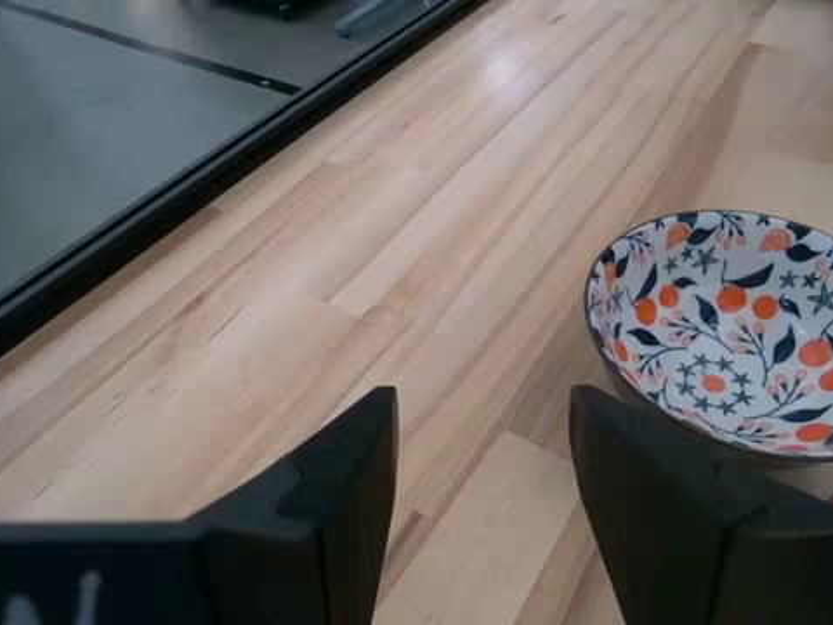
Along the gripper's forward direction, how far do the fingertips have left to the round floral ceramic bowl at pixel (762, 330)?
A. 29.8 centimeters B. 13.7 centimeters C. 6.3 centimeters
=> B. 13.7 centimeters
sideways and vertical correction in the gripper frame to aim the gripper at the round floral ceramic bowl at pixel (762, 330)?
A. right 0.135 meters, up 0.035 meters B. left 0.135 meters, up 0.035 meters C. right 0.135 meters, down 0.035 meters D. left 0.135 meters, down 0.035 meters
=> C. right 0.135 meters, down 0.035 meters
